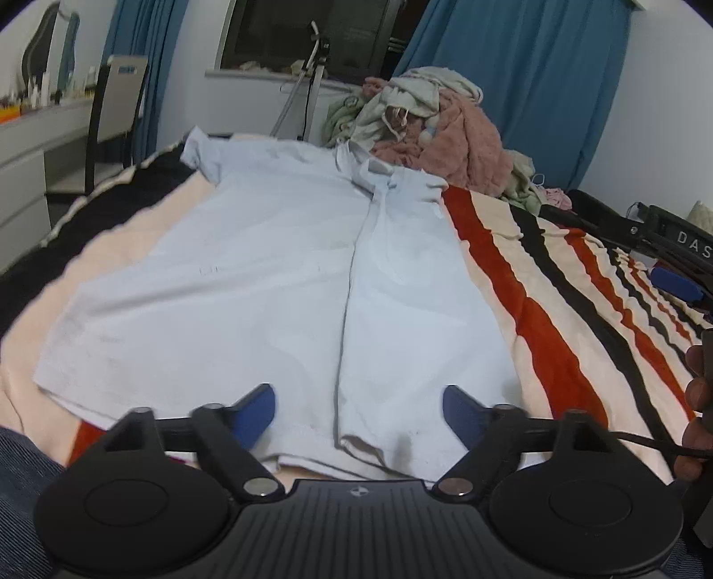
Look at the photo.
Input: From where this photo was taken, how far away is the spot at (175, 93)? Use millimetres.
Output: 1374mm
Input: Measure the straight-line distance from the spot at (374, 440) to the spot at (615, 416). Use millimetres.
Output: 314mm
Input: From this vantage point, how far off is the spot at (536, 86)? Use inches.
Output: 56.6in
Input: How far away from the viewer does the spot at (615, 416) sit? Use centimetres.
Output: 29.3cm
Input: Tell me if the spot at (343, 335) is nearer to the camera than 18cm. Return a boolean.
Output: false
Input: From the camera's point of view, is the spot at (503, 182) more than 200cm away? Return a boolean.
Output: false
